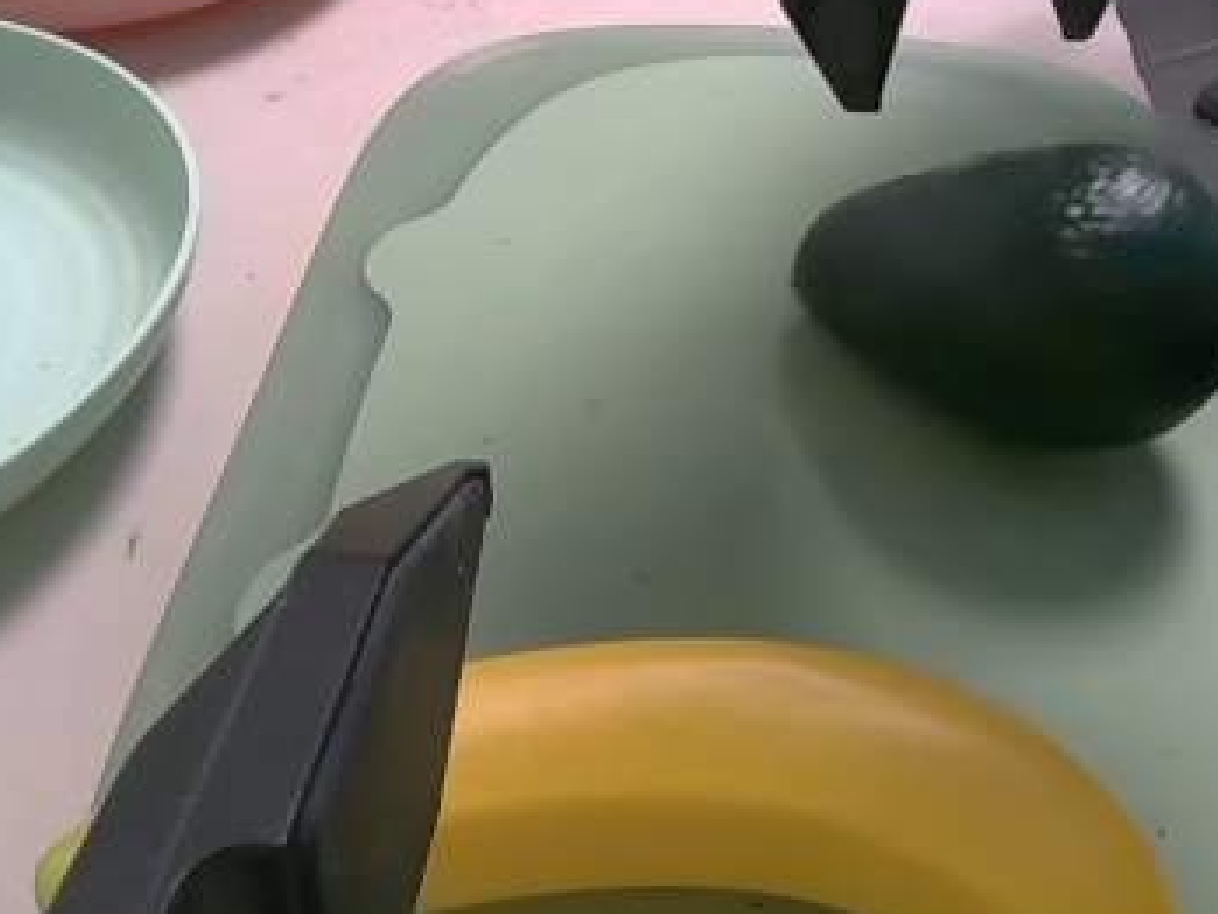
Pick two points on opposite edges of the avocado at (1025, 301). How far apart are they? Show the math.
Actual size ≈ 5.8 cm
Edges: (1025, 152), (1025, 442)
Size in the image = 442 - 152 = 290 px
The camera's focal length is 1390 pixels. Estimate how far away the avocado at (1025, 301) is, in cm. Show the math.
Depth = focal length × actual size / size in the image = 1390 × 5.8 / 290 = 27.8 cm
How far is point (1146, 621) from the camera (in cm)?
25.8
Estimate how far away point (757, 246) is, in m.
0.336
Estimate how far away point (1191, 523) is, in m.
0.276
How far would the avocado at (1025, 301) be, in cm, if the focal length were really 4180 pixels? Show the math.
Depth = focal length × actual size / size in the image = 4180 × 5.8 / 290 = 83.6 cm
